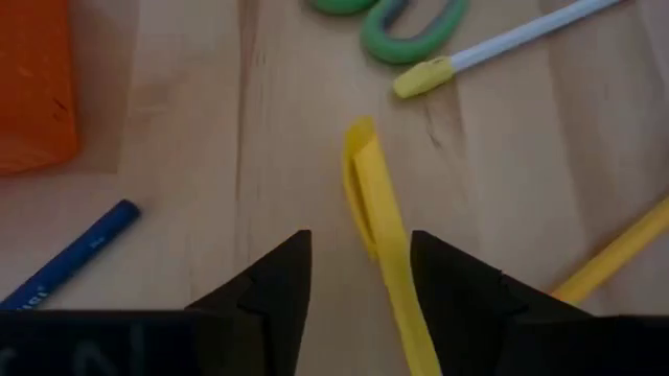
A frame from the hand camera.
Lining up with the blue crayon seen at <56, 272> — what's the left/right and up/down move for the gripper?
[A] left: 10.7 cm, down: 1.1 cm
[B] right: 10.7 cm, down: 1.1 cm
A
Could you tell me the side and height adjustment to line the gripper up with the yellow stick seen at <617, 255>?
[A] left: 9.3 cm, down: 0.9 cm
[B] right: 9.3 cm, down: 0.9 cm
B
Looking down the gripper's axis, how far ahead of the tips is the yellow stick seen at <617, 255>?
1.2 cm
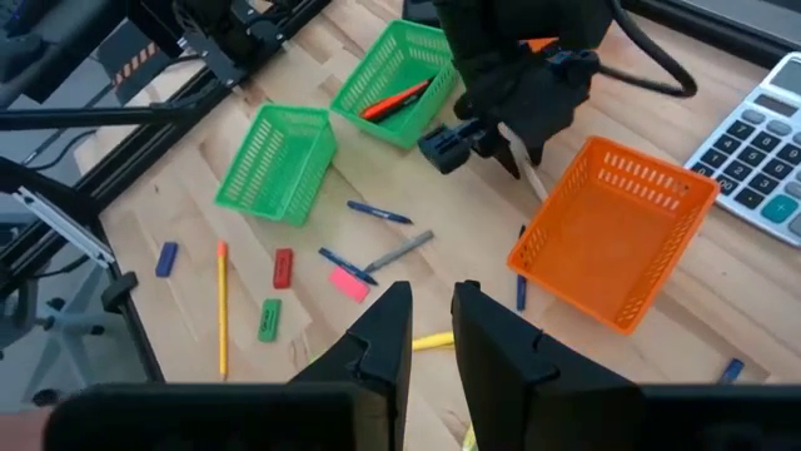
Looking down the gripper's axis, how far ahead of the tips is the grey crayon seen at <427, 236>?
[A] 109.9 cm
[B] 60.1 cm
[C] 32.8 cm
C
